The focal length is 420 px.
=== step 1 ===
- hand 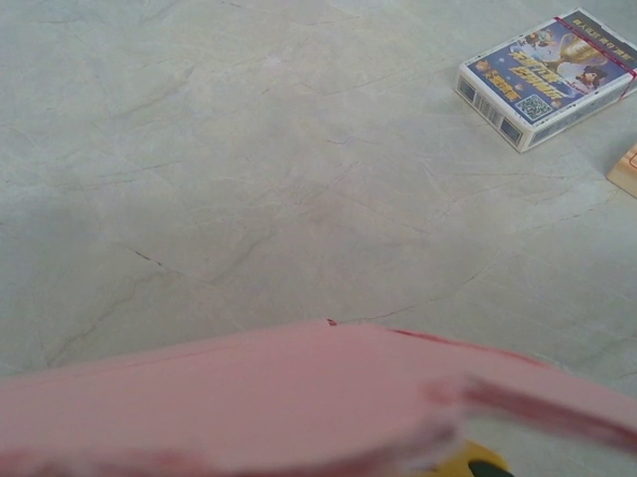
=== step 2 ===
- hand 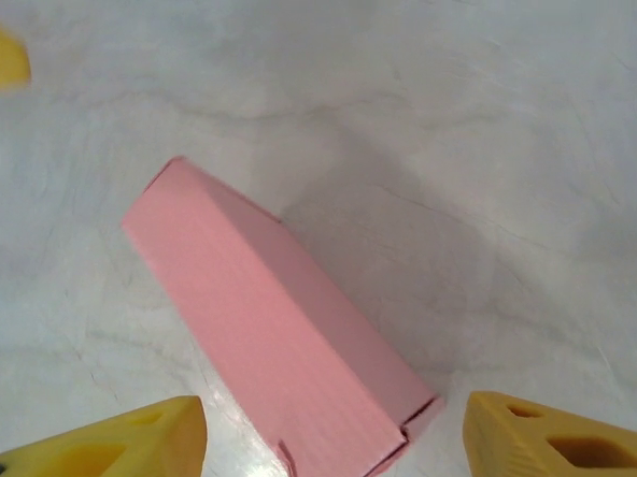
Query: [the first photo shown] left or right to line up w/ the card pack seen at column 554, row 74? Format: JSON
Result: {"answer": "right"}
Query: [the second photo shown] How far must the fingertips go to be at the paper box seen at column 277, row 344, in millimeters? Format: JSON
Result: {"answer_mm": 62}
